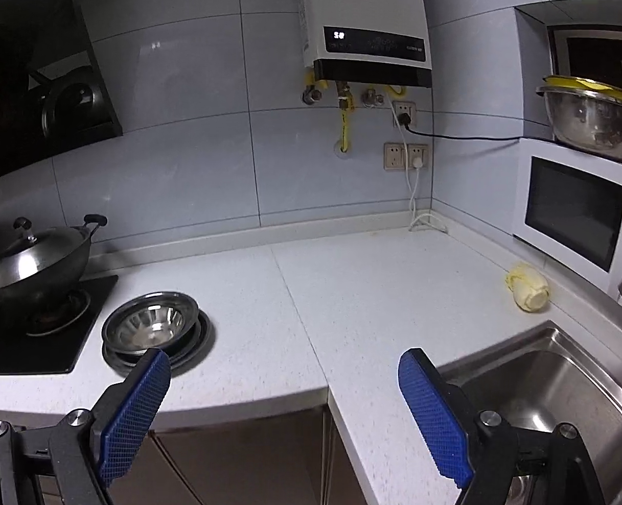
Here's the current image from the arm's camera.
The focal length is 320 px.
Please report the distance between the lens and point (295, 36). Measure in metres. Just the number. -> 0.702
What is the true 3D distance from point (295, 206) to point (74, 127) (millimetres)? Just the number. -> 646
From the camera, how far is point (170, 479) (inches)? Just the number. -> 17.4
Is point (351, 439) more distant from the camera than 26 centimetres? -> yes
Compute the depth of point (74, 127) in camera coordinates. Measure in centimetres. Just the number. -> 56.6
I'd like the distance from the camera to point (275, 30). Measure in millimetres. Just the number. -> 683
